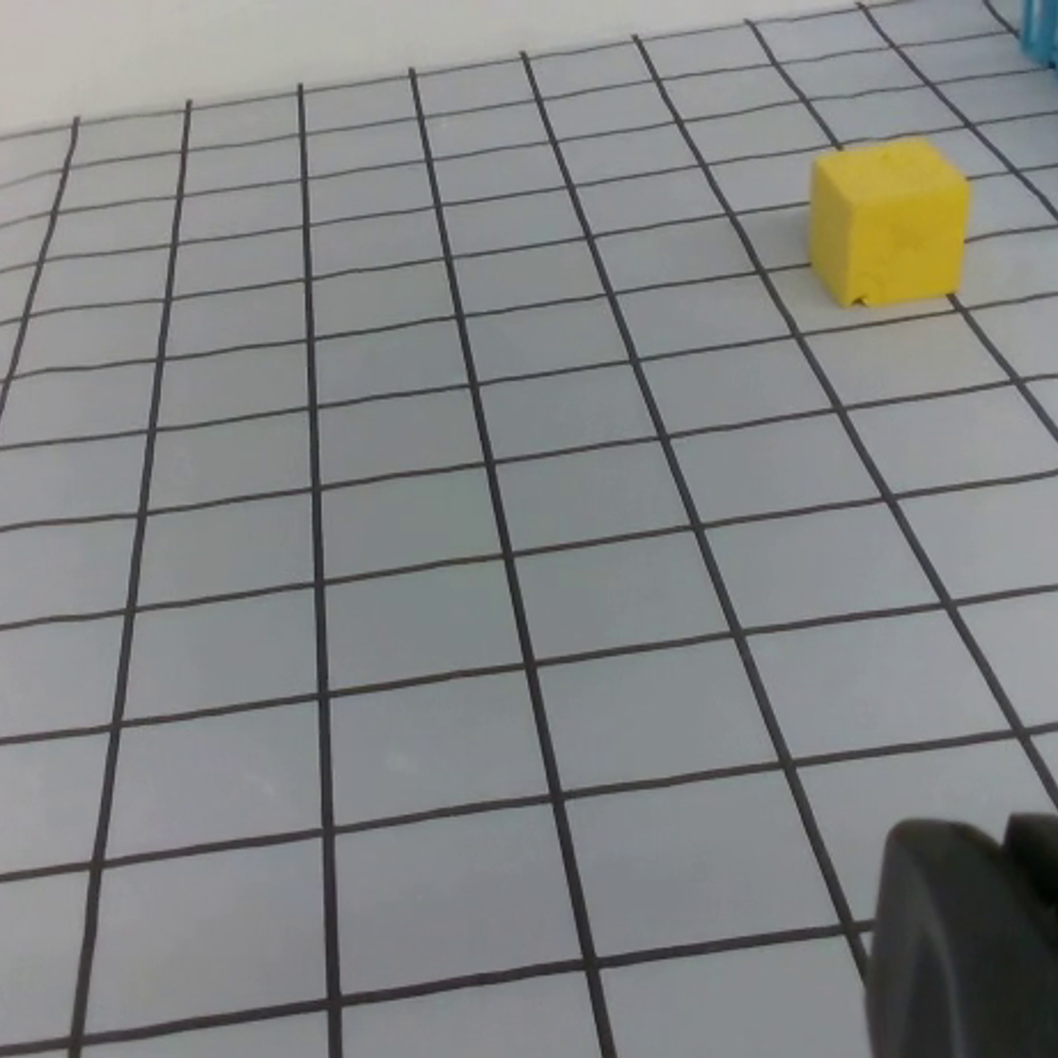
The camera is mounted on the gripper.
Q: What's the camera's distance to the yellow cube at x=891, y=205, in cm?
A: 43.2 centimetres.
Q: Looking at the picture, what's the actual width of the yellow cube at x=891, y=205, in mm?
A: 48 millimetres.
